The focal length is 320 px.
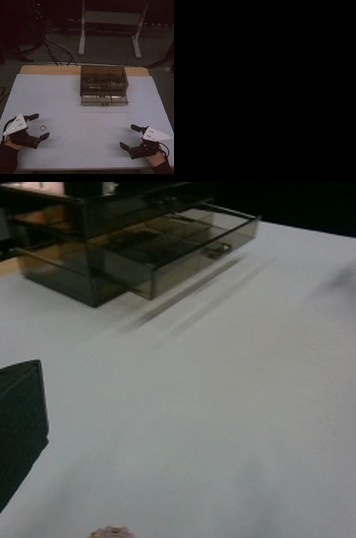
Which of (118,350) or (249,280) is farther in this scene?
(249,280)

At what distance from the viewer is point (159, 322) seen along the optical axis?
12.76 inches

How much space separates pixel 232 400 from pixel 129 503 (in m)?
0.10

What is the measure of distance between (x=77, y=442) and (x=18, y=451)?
0.456 ft

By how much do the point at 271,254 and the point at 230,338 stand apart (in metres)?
0.24

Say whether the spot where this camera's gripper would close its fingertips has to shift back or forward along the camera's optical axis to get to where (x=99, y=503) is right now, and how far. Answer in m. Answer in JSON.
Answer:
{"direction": "forward", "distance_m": 0.063}

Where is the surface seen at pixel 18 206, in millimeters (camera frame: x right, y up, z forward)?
(-168, 161, 334)

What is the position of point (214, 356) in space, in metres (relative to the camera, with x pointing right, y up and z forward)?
(0.032, 0.003, 0.283)

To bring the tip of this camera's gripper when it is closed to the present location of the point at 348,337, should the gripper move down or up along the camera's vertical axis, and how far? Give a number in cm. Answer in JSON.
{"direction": "up", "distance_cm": 3.0}

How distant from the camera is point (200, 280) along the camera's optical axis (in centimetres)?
40.4

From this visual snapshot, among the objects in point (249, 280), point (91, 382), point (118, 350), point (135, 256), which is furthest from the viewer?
point (249, 280)

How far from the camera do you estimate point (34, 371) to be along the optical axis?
3.21 inches

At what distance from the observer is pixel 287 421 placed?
0.23 metres

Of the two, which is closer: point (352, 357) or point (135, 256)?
point (352, 357)

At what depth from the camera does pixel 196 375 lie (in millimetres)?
263

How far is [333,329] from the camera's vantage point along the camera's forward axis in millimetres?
323

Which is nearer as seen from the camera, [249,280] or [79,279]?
[79,279]

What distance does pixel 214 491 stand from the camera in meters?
0.18

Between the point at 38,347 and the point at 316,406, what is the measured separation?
0.778 feet

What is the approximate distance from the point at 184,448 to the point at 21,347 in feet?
0.58

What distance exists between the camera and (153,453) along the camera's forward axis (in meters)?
0.20

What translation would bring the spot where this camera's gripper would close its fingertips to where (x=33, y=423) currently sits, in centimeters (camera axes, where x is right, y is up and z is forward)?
(-4.5, -0.9, -3.2)

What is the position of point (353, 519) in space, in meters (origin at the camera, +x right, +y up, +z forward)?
(0.096, -0.087, 0.175)

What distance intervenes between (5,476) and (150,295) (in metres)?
0.24

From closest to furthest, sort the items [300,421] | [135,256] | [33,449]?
[33,449]
[300,421]
[135,256]

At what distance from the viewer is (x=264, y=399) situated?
9.61 inches

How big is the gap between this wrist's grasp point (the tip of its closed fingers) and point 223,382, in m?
0.15
